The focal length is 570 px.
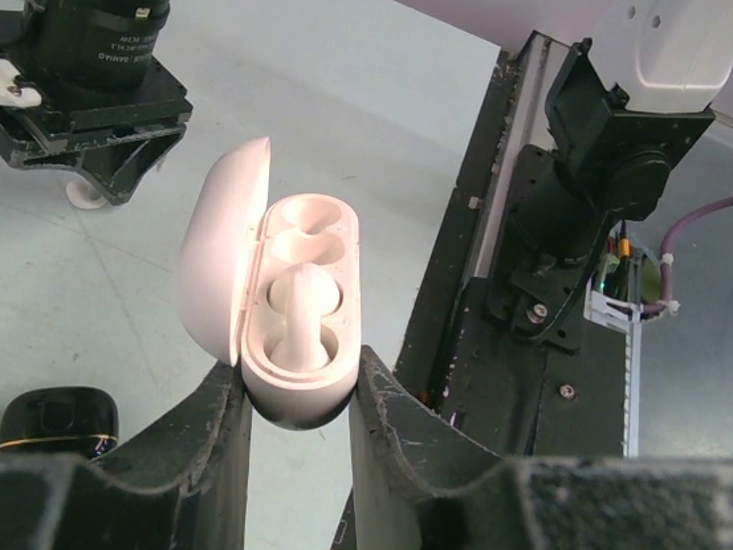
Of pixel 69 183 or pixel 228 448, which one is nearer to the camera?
pixel 228 448

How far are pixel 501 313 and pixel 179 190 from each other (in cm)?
23.7

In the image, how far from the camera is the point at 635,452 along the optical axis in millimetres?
371

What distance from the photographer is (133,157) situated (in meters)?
0.319

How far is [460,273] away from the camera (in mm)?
425

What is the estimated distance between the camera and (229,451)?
0.271 feet

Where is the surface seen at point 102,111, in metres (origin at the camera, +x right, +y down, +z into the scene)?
(-0.119, -0.074, 0.248)

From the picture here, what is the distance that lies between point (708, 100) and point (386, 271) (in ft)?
0.678

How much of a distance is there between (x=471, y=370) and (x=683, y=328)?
0.191m

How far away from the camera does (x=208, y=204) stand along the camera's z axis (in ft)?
0.384

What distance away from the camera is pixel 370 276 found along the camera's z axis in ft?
1.290

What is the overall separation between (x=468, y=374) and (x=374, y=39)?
0.360m

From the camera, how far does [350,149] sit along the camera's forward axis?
462 millimetres

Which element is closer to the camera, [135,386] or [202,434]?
[202,434]

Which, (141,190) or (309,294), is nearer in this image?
(309,294)

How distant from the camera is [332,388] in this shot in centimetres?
10.8

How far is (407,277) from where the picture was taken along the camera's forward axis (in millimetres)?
402

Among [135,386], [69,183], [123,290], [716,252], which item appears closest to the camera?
[135,386]

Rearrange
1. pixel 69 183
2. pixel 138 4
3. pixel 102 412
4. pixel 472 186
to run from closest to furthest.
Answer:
1. pixel 138 4
2. pixel 102 412
3. pixel 69 183
4. pixel 472 186

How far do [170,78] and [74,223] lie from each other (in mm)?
120

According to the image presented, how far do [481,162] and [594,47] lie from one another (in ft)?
0.561

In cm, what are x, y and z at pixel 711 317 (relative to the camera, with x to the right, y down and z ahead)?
(26.7, 3.4, 46.7)

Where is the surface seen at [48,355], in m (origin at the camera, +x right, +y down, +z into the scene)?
(-0.174, 0.044, 0.294)
